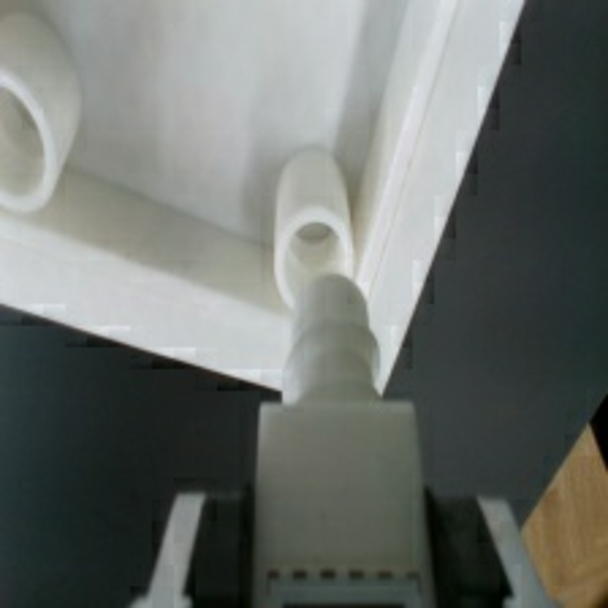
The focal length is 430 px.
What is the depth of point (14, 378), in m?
0.230
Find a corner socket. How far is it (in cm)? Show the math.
Location: (316, 218)
Edge pixels: (275, 228), (351, 228)
Size in the image = 351 - 275 = 76 px
Real size: about 3.0 cm
Depth = focal length * real size / size in the image = 430 * 3.0 / 76 = 17.0 cm
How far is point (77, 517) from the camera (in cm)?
27.8
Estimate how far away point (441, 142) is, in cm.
15.8
